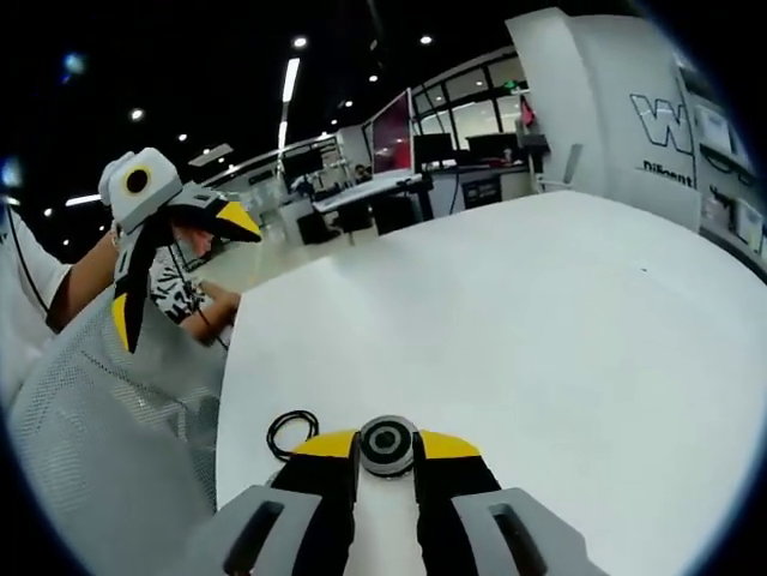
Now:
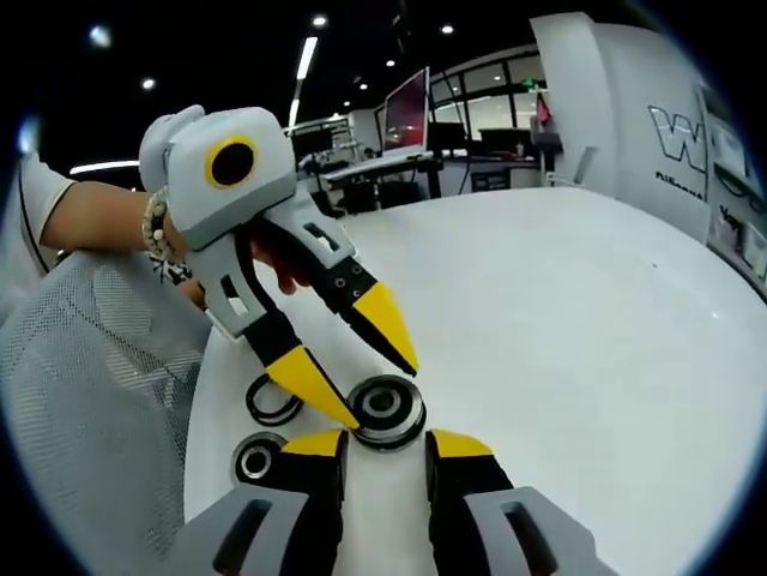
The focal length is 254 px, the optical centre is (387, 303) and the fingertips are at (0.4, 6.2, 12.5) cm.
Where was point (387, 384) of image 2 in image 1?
[389, 424]
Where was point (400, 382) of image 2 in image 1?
[400, 422]
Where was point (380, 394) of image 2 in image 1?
[383, 433]
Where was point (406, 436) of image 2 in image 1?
[407, 467]
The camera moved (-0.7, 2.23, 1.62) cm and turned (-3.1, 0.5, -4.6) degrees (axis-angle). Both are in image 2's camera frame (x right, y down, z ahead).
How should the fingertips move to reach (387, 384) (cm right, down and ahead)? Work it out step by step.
In image 1: (389, 424)
Lens distortion: too large to triangulate
Depth ≈ 13.5 cm
Right of the camera ≈ 0.0 cm
Down from the camera ≈ 4.5 cm
From the fingertips = (right, down, depth) − fingertips = (0.0, 4.5, 13.5) − (0.4, 6.2, 12.5) = (-0.4, -1.7, 1.0) cm
Between the fingers? maybe
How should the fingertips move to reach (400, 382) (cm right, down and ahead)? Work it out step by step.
In image 1: (400, 422)
Lens distortion: too large to triangulate
Depth ≈ 13.5 cm
Right of the camera = (x − centre x) × depth / focal length = (400 − 387) × 13.5 / 254 = 0.7 cm
Down from the camera = (y − centre y) × depth / focal length = (382 − 303) × 13.5 / 254 = 4.2 cm
From the fingertips = (right, down, depth) − fingertips = (0.7, 4.2, 13.5) − (0.4, 6.2, 12.5) = (0.3, -2.0, 1.0) cm
Between the fingers? no
